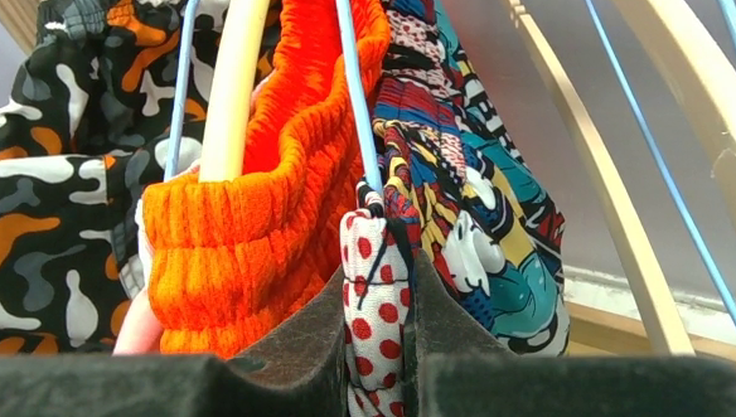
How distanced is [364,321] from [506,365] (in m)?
0.07

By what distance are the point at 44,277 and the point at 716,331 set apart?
556 millimetres

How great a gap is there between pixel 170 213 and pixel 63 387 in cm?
11.5

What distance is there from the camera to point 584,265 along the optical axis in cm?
61.8

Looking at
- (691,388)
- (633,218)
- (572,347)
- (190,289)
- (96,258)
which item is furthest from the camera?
(572,347)

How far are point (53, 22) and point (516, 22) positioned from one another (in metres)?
0.27

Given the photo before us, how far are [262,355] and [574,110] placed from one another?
8.17 inches

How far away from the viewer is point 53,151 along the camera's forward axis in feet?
0.99

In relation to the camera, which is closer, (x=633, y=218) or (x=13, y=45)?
(x=633, y=218)

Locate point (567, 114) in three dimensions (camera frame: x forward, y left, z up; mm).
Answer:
(249, -94, 44)

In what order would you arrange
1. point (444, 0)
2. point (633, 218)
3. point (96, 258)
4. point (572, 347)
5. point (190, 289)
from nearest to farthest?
point (190, 289)
point (633, 218)
point (96, 258)
point (444, 0)
point (572, 347)

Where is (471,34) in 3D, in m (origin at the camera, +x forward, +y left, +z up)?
(0.468, -0.091, 0.153)

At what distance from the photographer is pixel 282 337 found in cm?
8.9

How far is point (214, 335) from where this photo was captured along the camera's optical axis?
0.477 ft

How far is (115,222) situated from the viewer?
0.33m

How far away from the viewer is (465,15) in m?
0.46

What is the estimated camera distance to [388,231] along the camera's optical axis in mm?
107

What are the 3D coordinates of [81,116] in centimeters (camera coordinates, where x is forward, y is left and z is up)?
(31.0, 15.6, 5.1)

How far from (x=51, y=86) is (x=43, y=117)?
0.055 feet

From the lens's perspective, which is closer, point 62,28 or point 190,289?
point 190,289

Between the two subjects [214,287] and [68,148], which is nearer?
[214,287]

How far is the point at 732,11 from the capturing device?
0.13 metres

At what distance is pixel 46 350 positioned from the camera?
1.111ft
